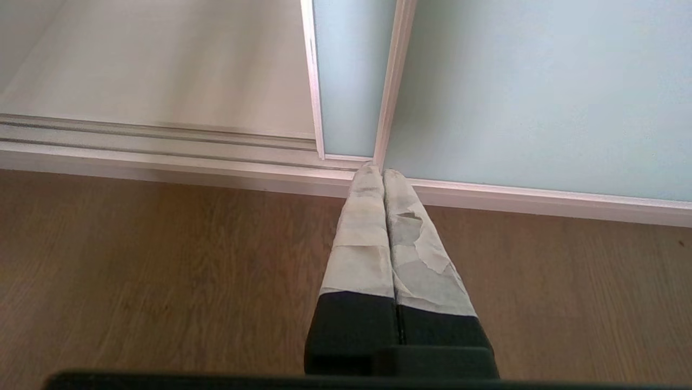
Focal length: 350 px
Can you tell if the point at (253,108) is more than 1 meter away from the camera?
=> No
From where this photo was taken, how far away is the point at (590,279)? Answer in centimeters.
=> 76.3 centimeters
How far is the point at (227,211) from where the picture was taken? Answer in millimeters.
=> 781 millimeters
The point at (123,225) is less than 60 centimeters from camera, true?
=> No
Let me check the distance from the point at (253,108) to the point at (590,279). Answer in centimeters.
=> 84.4 centimeters
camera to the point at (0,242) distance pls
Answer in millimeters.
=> 730 millimeters
